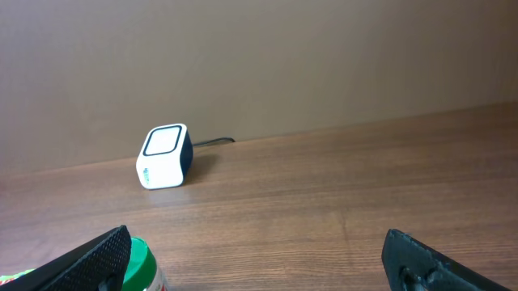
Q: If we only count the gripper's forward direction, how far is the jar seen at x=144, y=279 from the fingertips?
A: 85 mm.
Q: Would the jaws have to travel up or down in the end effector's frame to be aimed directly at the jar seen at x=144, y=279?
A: Down.
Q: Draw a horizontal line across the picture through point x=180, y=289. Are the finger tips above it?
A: Yes.
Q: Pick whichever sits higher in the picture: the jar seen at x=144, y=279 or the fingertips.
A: The fingertips.
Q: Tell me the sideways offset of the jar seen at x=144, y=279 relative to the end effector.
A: Left 98 mm.
